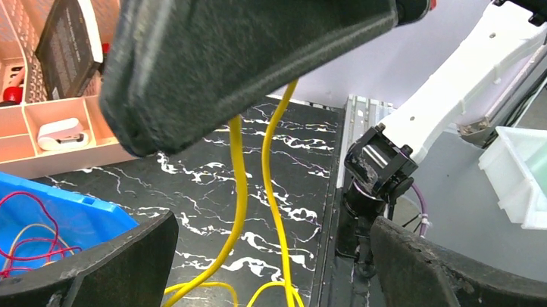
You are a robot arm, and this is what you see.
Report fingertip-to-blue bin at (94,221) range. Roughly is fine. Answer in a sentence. The distance from the fingertips to the blue bin is 0.31 m.
